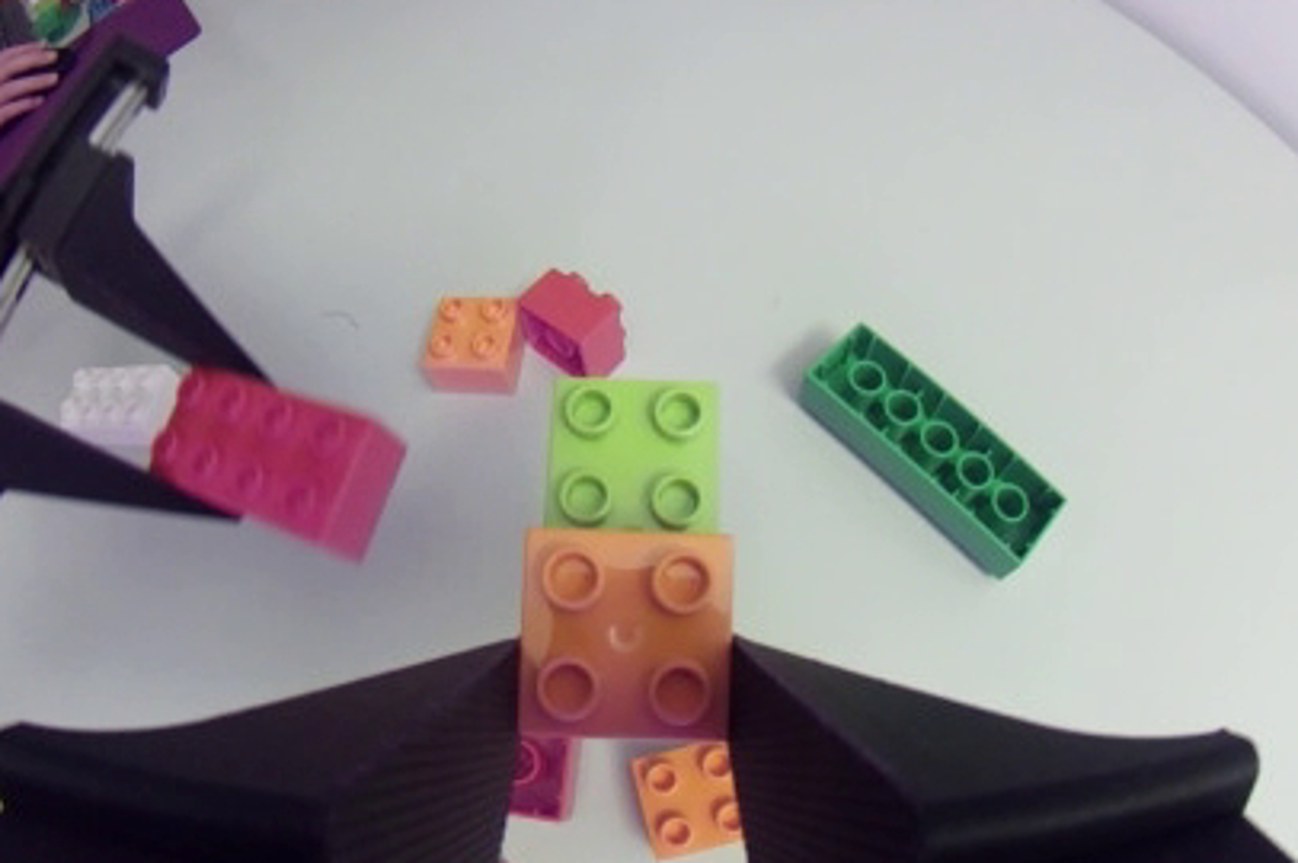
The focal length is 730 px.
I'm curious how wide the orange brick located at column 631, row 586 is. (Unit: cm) It's about 3 centimetres across.
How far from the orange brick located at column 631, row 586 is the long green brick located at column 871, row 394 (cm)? My estimate is 15 centimetres.
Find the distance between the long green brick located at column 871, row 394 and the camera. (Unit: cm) It's roughly 23 centimetres from the lens.
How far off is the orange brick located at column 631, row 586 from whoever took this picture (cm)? About 11 centimetres from the camera.
